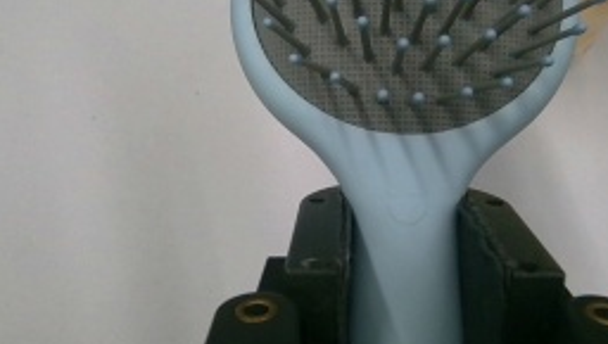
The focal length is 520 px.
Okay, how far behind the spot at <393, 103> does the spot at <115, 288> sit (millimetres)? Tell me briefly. Around 142 mm deeper.
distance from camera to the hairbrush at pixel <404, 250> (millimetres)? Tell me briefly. 87 mm.
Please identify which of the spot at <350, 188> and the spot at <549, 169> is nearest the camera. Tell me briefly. That's the spot at <350, 188>.
